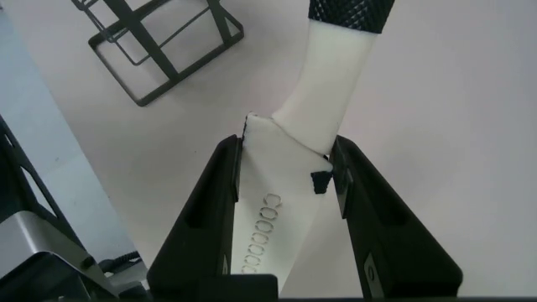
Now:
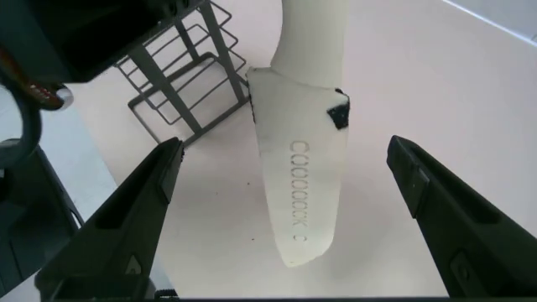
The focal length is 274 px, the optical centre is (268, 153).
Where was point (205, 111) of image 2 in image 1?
[183, 53]
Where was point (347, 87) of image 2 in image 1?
hidden
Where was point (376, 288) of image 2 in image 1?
hidden
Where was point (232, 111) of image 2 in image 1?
[215, 55]
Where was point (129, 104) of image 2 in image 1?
[90, 42]
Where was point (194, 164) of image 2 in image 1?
[167, 118]
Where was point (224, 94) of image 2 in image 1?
[206, 33]
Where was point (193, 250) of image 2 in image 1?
[164, 219]
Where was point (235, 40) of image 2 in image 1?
out of view
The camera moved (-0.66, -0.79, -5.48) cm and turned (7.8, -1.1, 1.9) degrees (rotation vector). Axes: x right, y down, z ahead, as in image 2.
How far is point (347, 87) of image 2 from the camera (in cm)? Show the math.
In image 1: hidden, so can't triangulate
Estimated depth ≈ 34.5 cm
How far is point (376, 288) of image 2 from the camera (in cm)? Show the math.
In image 1: hidden, so can't triangulate
Estimated depth ≈ 25.1 cm
